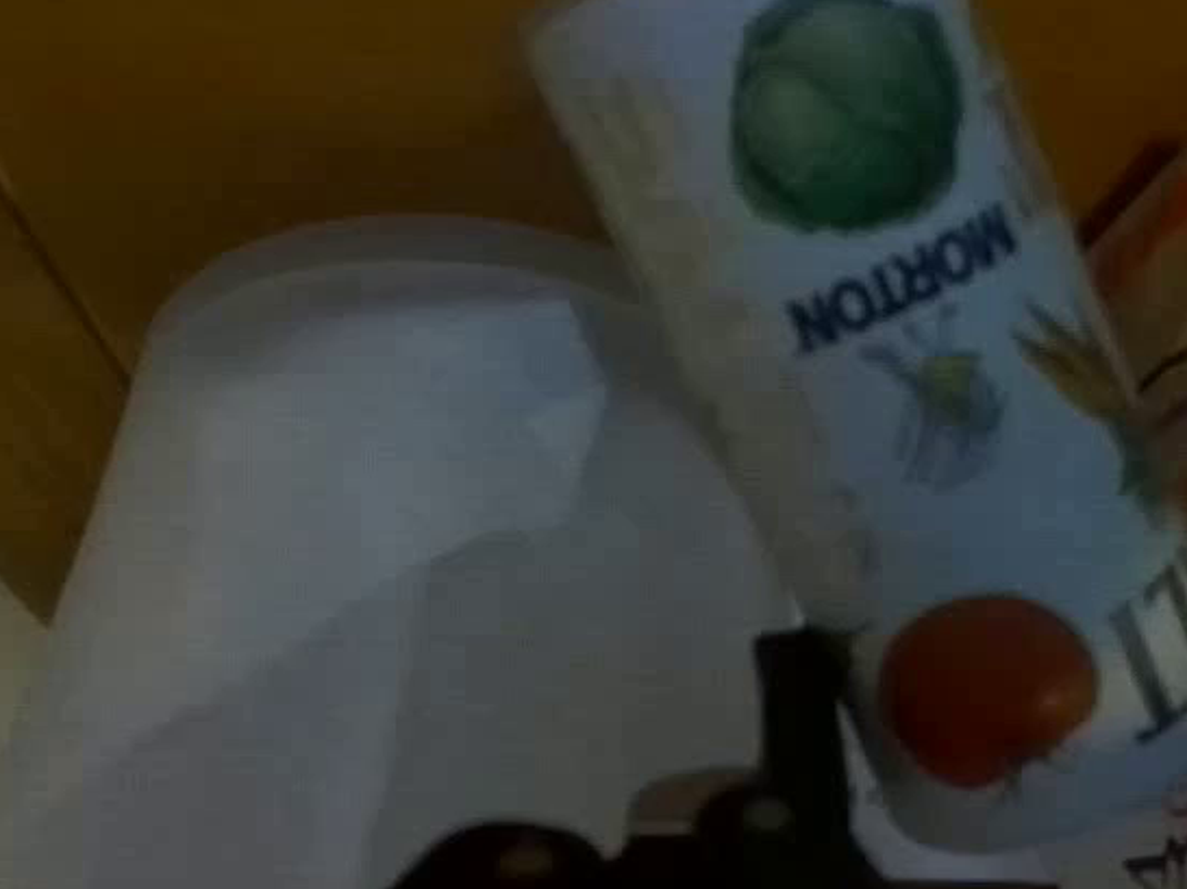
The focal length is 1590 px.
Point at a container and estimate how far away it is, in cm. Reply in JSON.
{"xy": [768, 70], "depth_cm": 12.7}
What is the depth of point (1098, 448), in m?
0.14
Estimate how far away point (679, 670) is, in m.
0.32
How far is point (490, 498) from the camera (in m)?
0.32
